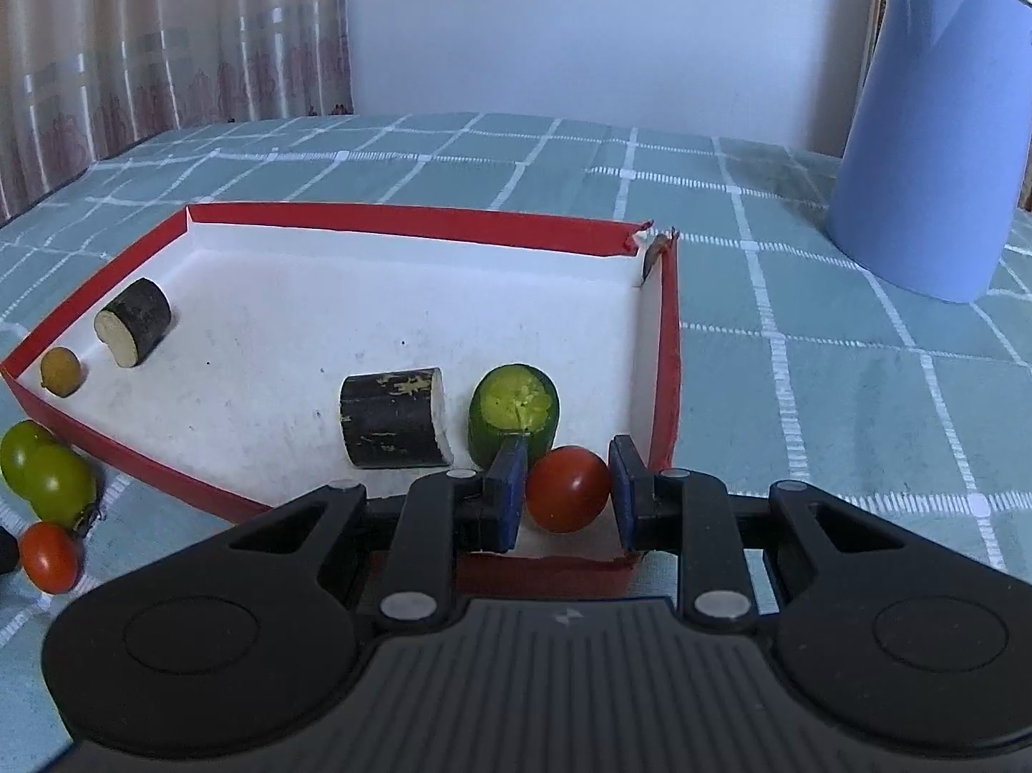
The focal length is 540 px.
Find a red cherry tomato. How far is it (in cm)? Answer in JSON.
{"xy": [566, 488], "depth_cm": 12.7}
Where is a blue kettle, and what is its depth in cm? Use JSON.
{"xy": [932, 168], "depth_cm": 27.4}
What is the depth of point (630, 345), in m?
0.244
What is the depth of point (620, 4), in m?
0.890
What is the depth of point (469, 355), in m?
0.237
